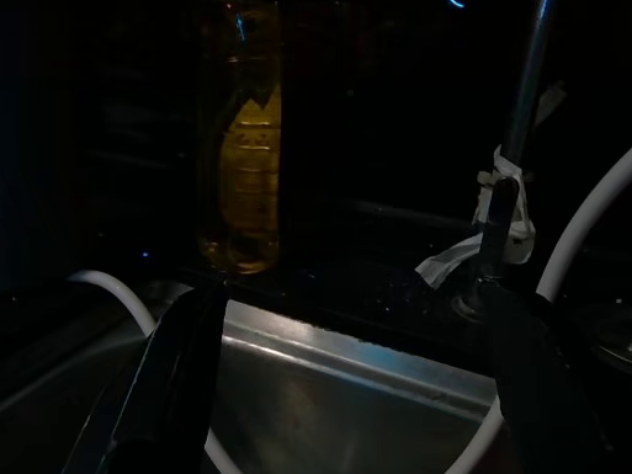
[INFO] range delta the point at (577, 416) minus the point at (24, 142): -25 centimeters
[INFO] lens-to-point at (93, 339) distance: 36 centimeters
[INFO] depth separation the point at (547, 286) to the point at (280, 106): 9 centimeters
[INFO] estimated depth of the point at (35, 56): 31 centimeters
